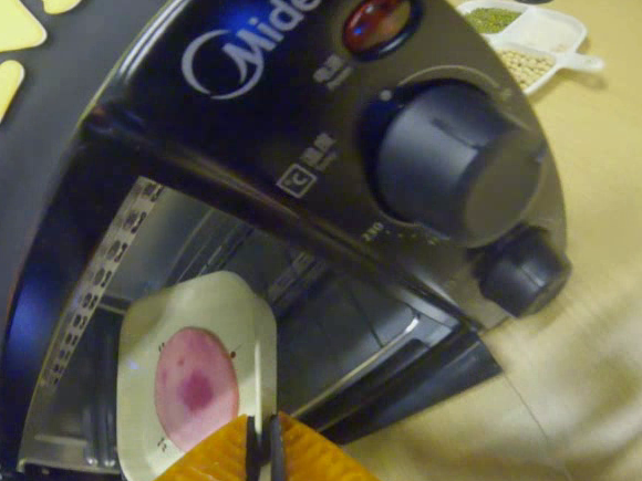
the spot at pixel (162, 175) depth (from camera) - 6.4 centimeters
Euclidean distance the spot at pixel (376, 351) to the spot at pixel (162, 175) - 14.9 centimeters
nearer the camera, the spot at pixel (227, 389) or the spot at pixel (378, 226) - the spot at pixel (378, 226)
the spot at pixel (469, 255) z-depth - 11.6 centimeters
